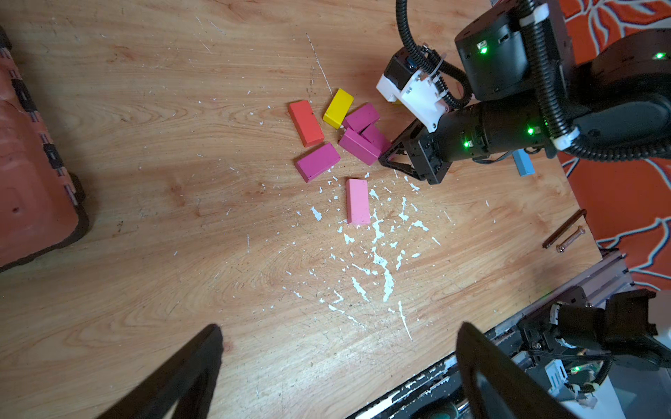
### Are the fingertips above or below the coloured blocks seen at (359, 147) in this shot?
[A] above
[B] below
[B]

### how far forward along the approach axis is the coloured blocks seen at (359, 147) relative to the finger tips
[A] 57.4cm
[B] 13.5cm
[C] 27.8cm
[C]

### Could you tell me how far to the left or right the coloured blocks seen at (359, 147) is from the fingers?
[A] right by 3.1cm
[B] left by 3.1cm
[A]

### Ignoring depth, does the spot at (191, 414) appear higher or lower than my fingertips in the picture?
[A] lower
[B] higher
[A]

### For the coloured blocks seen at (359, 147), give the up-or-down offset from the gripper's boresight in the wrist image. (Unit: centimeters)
Up by 0.1cm.

